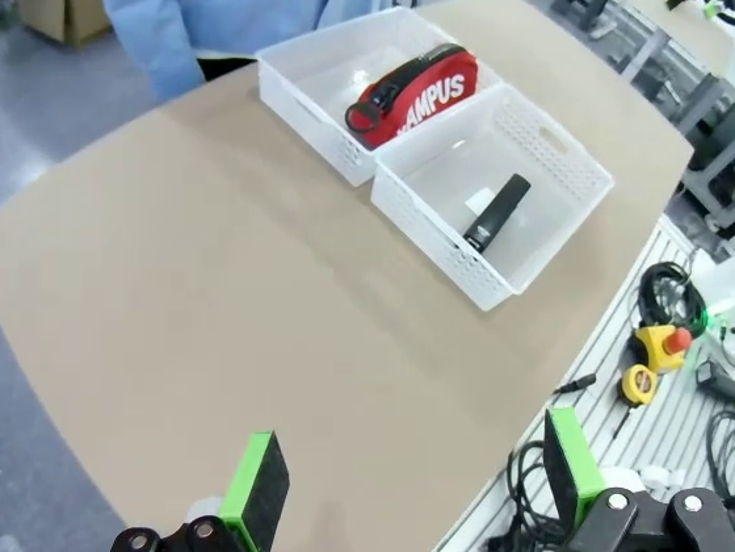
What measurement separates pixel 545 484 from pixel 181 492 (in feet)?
1.573

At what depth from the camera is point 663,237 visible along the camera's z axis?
902 millimetres

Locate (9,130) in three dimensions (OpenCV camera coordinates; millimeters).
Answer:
(-1482, -618, 1516)

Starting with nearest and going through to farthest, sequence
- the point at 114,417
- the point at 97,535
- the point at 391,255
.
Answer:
the point at 114,417, the point at 391,255, the point at 97,535

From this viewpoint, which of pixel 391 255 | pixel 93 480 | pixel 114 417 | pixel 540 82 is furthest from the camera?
pixel 540 82

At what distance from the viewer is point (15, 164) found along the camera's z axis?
145.5 cm

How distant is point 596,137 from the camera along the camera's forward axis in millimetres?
770

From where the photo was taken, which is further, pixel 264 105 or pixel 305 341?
pixel 264 105

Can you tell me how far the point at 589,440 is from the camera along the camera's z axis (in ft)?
2.098

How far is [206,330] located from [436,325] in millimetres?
241

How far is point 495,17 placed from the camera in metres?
0.891

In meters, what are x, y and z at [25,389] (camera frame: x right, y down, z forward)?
(-0.986, 0.314, 1.095)

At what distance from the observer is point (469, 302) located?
0.536 metres

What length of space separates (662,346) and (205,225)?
71.3 cm

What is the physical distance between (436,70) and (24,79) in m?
2.085

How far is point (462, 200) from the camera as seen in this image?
605 mm

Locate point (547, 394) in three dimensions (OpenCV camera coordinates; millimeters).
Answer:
(206, 134, 505)

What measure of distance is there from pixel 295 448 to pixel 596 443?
48.2 centimetres

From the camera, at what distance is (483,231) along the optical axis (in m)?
0.537

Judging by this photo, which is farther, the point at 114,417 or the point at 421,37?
the point at 421,37

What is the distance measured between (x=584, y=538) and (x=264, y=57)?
599 mm

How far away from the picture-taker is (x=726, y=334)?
0.767 metres

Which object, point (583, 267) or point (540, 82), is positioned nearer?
point (583, 267)
